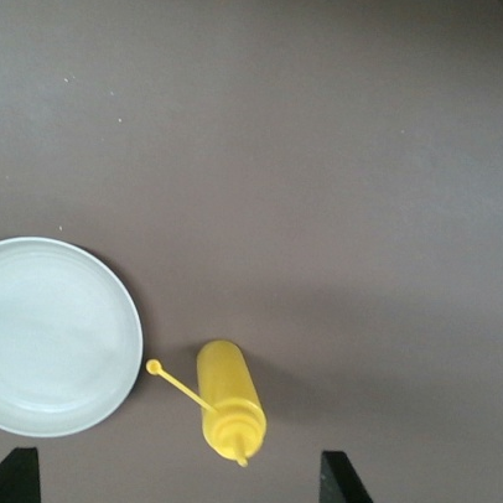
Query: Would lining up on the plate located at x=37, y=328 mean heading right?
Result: Nope.
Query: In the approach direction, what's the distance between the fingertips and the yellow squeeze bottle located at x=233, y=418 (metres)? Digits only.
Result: 0.176
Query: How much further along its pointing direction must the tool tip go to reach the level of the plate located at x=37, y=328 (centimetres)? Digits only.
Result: 31.0
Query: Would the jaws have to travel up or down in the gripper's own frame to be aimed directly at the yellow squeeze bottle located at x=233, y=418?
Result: down
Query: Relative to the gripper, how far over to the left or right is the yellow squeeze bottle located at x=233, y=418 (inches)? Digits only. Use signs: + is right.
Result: +1.0
